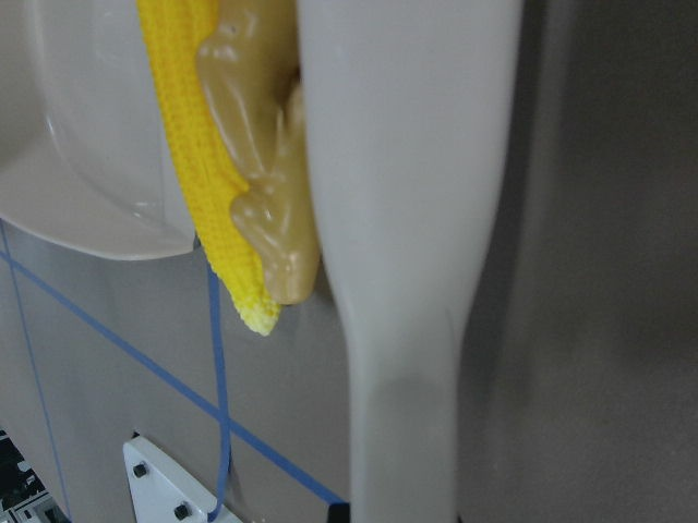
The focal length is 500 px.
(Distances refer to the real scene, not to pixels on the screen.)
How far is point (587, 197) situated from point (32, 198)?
0.977ft

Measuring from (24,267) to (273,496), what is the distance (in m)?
0.396

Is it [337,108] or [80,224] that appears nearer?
[337,108]

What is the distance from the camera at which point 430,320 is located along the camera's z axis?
10.6 centimetres

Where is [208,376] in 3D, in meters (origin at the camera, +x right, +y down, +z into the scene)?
(-0.090, 0.074, 0.320)

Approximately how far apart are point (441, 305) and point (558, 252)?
64 millimetres

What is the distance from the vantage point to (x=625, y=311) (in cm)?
14.4

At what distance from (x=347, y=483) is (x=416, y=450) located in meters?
0.164

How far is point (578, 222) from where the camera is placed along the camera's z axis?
14.6 centimetres

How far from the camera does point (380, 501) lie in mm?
109

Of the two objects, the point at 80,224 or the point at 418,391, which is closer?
the point at 418,391

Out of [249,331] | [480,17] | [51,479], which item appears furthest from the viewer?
[51,479]

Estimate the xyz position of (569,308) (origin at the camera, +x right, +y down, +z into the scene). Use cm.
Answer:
(6.7, 1.5, 15.5)

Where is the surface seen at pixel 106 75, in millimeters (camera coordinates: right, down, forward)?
(-141, -106, 290)

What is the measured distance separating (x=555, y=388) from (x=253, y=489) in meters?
0.229

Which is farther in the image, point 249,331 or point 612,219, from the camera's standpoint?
point 249,331

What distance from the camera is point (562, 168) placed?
5.71 inches

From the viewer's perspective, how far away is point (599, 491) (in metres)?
0.164

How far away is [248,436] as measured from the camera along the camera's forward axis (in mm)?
308

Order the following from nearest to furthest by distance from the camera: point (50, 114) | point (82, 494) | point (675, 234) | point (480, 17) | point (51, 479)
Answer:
point (480, 17), point (675, 234), point (50, 114), point (82, 494), point (51, 479)

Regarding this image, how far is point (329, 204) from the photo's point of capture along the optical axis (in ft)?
0.352

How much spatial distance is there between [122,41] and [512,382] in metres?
0.261

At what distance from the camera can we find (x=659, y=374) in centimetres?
14.2
